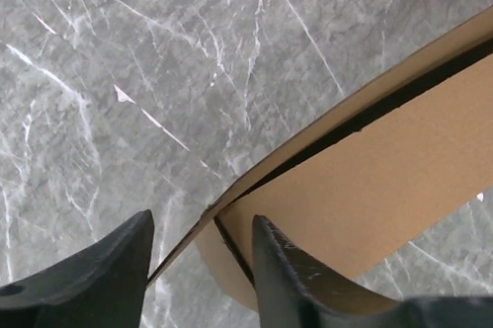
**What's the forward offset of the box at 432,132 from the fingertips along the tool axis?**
Approx. 2.6 inches.

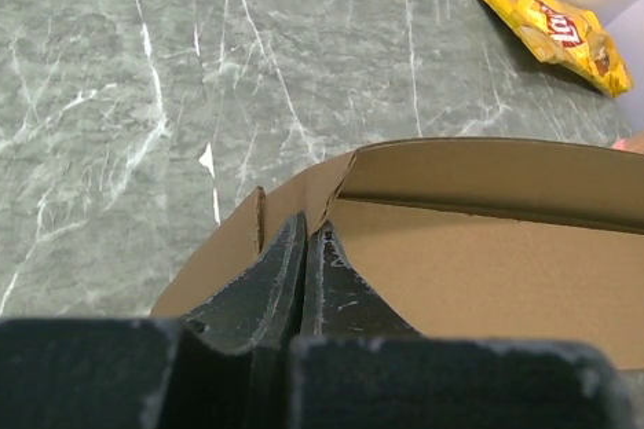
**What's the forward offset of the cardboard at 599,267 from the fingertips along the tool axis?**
Approx. 1.5 inches.

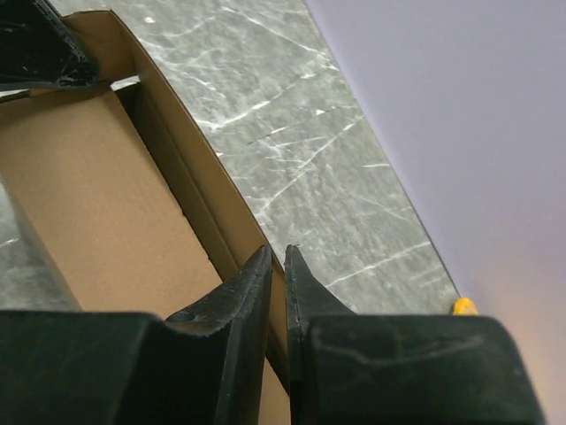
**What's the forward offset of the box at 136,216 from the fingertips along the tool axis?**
Approx. 1.0 inches.

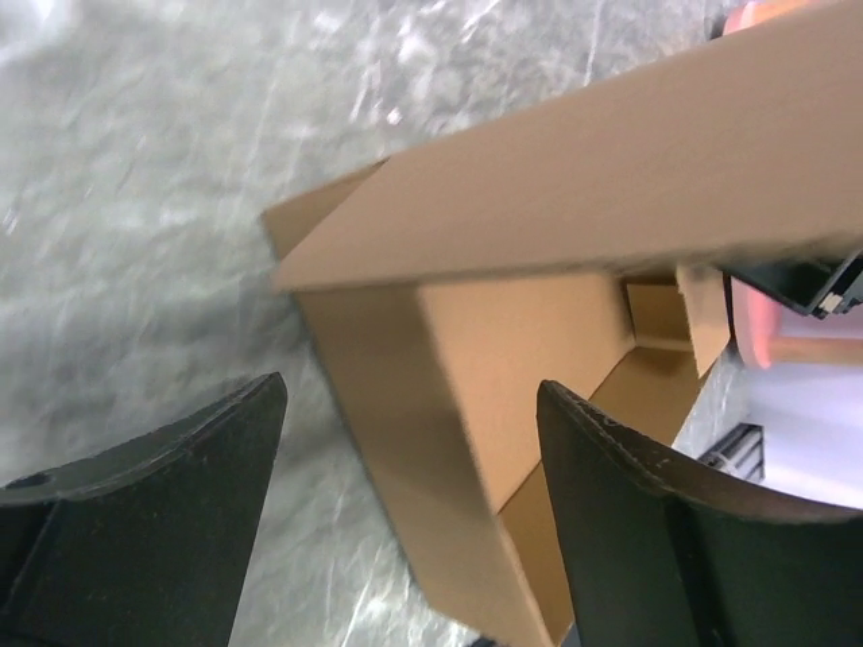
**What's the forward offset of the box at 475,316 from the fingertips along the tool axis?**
Approx. 3.4 inches.

